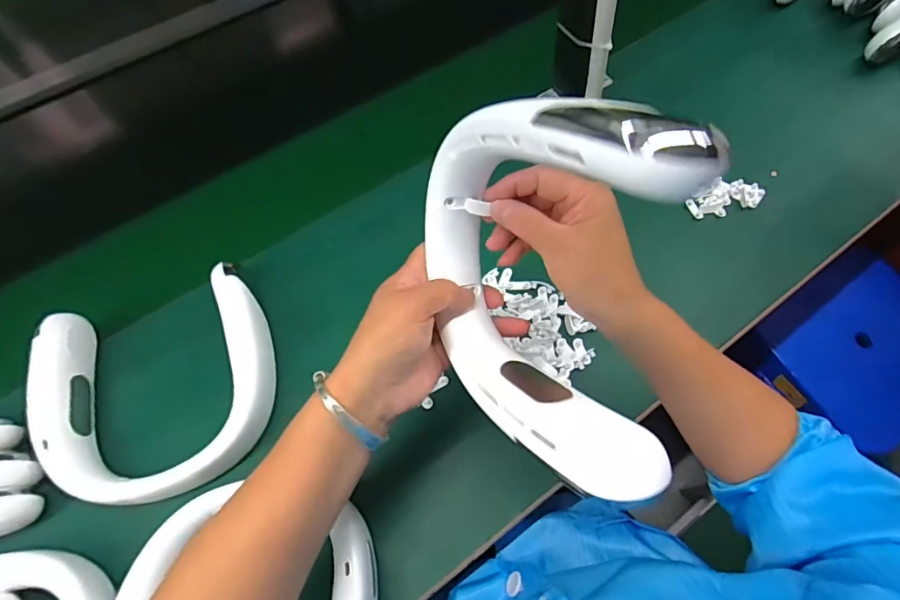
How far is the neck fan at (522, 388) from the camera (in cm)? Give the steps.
Endpoints: (585, 97), (585, 495)
Actual size ~ 22.5 cm
Size in the image = 495 - 97 = 398 px
Focal length ~ 500 px
Depth = focal length * actual size / size in the image = 500 * 22.5 / 398 = 28.3 cm
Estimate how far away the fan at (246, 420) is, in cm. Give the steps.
Endpoints: (26, 427), (274, 352)
Actual size ~ 23.7 cm
Size in the image = sqrt((274 - 26)**2 + (427 - 352)**2) = 259 px
Depth = focal length * actual size / size in the image = 500 * 23.7 / 259 = 45.8 cm
